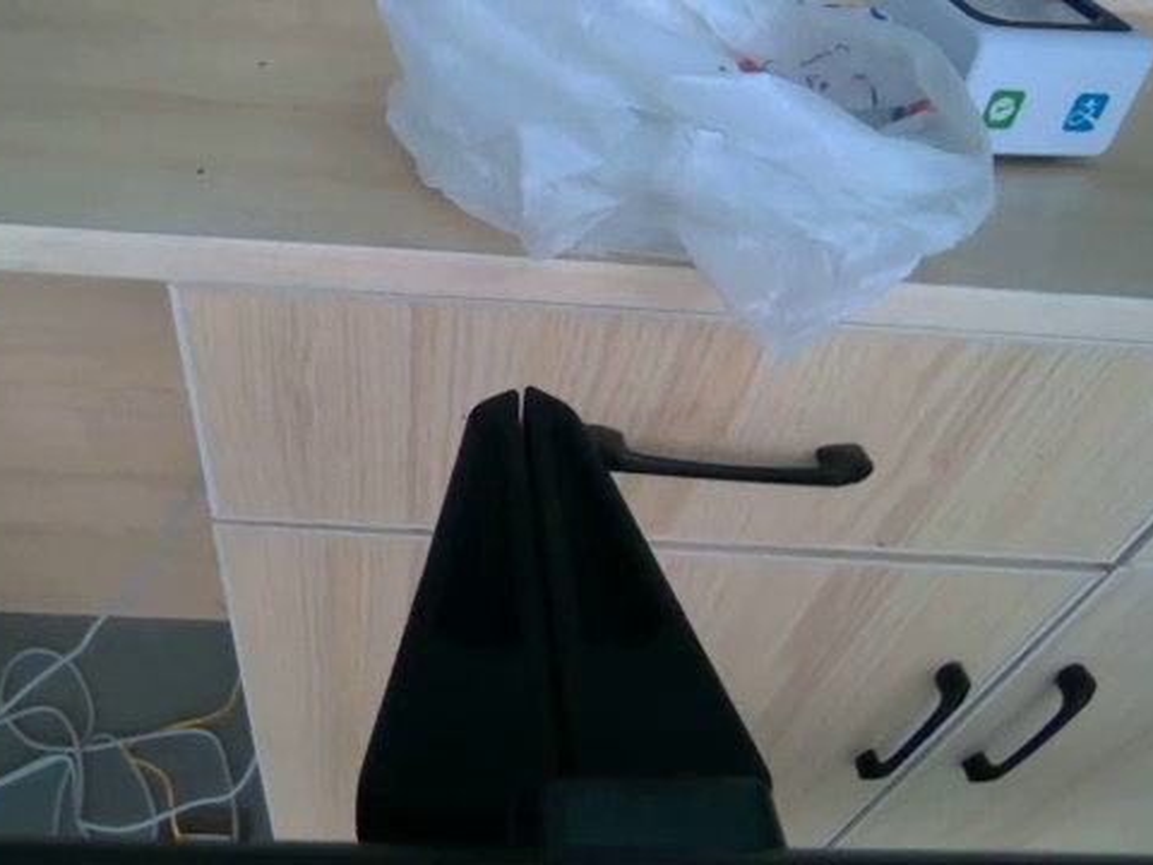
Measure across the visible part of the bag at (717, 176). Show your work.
Actual span ~ 17.8 cm
Edges: (423, 176), (993, 176)
Span in the image = 993 - 423 = 570 px
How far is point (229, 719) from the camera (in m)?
1.073
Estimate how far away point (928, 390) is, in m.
0.306
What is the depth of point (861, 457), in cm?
32.3
